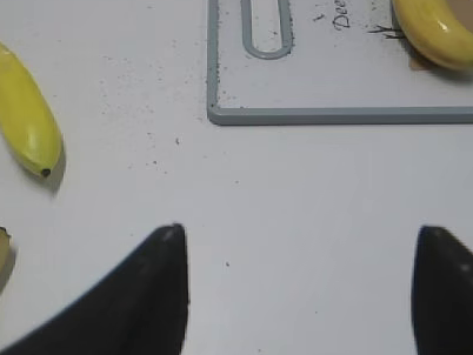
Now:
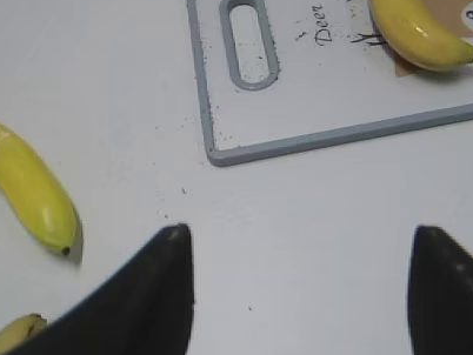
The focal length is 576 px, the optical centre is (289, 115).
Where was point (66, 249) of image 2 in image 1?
[46, 171]
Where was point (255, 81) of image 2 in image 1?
[267, 51]
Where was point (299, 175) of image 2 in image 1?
[299, 146]
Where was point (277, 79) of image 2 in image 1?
[289, 53]
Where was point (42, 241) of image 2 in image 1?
[23, 159]
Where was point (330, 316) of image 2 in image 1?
[311, 286]
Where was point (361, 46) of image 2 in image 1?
[378, 37]
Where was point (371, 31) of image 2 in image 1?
[390, 24]
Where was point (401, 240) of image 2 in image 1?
[396, 223]
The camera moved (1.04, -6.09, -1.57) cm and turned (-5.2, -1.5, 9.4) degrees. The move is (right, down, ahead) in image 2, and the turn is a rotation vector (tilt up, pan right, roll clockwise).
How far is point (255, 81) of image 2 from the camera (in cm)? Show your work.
In image 1: (267, 51)
Lens distortion: small
Without the rotation = (267, 51) rotated by (5.2, 1.5, -9.4) degrees = (267, 1)
Shift in y = 1 - 81 = -80 px
Pixels from centre = 1 - 115 = -114 px
Depth = (focal length × move down - pixels from centre × move ahead) / shift = (576 × (-6.09) - (-114) × (-1.57)) / (-80) = (-3507.84 - 178.98) / (-80) = -3686.82 / (-80) = 46.1 cm
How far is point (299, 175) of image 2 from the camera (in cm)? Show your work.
In image 1: (299, 146)
Lens distortion: small
Without the rotation = (299, 146) rotated by (5.2, 1.5, -9.4) degrees = (315, 91)
Shift in y = 91 - 175 = -84 px
Pixels from centre = 91 - 115 = -24 px
Depth = (focal length × move down - pixels from centre × move ahead) / shift = (576 × (-6.09) - (-24) × (-1.57)) / (-84) = (-3507.84 - 37.68) / (-84) = -3545.52 / (-84) = 42.2 cm
